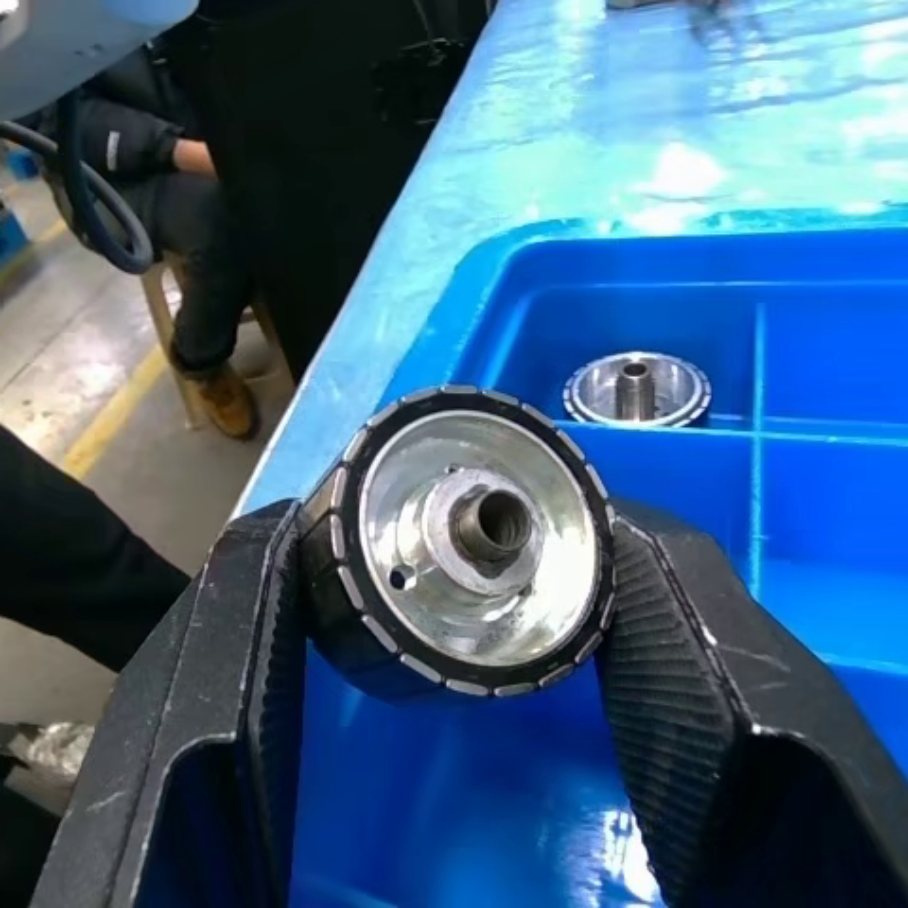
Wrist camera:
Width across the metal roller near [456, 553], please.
about 3.7 centimeters

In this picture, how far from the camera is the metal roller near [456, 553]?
about 8.3 centimeters

